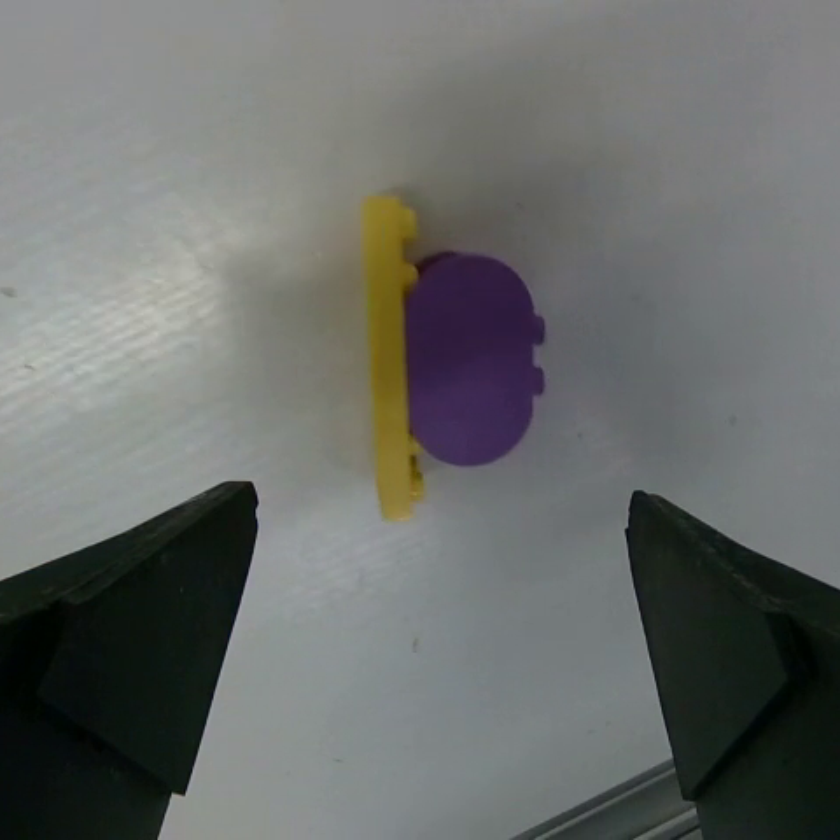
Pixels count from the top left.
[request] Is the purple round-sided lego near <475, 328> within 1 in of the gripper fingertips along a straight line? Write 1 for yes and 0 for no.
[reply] 0
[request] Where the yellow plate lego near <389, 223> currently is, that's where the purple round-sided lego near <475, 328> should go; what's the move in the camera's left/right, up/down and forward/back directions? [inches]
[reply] Left by 0.9 in; up by 1.1 in; back by 0.5 in
